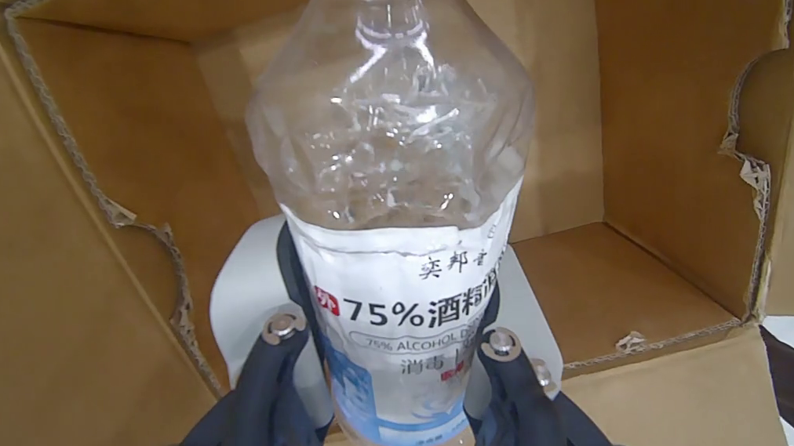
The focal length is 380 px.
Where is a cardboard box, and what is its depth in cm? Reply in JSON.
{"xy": [705, 9], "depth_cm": 17.3}
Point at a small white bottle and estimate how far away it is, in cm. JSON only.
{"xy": [391, 115], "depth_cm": 7.0}
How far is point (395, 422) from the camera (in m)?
0.126
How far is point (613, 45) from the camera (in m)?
0.257
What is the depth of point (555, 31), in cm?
27.1
